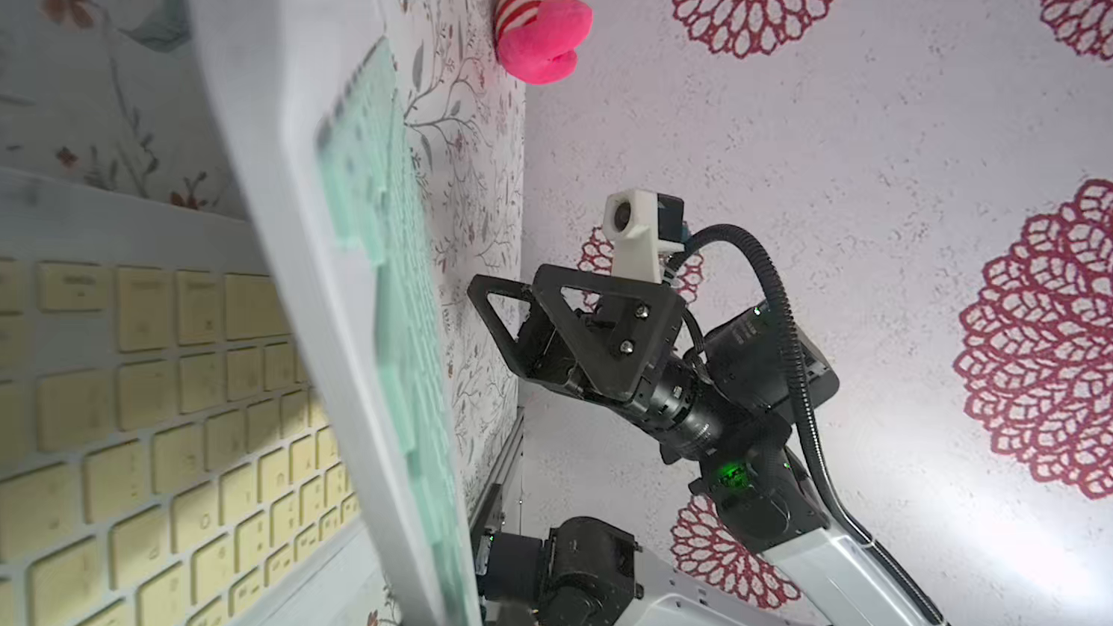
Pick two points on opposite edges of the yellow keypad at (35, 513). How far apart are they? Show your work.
Real size ~ 1.5 cm
Edges: (24, 474), (45, 550)
Size in pixels = sqrt((45 - 24)**2 + (550 - 474)**2) = 79 px
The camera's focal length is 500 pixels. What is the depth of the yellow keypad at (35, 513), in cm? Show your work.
Distance = focal length * real size / size in pixels = 500 * 1.5 / 79 = 9.5 cm
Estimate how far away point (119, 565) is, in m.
0.115
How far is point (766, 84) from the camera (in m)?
0.625
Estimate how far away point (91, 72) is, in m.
0.106
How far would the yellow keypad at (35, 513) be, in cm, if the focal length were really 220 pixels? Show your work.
Distance = focal length * real size / size in pixels = 220 * 1.5 / 79 = 4.2 cm
